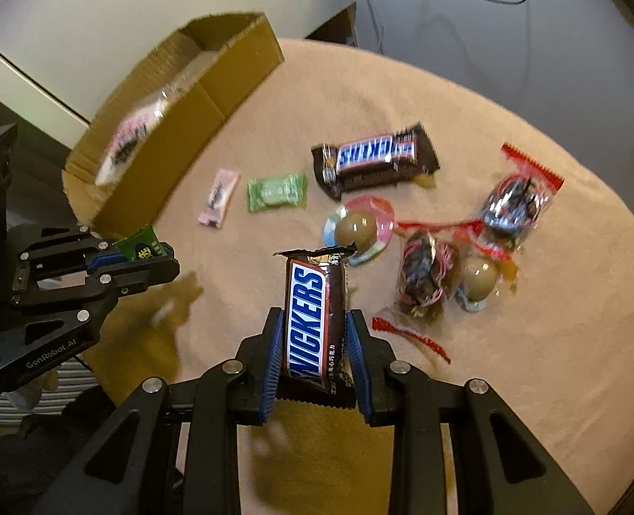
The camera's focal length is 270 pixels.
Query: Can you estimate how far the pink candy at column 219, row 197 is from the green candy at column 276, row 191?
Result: Roughly 0.049 m in a straight line.
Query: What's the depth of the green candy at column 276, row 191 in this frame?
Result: Its depth is about 0.177 m.
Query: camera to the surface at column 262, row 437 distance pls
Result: Approximately 0.145 m.
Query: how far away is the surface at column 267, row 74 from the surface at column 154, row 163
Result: It comes to 0.137 m.
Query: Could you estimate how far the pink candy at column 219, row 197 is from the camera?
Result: 0.190 m.
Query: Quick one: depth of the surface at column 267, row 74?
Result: Somewhere near 0.210 m.
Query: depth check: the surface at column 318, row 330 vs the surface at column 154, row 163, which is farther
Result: The surface at column 154, row 163, it's more distant.
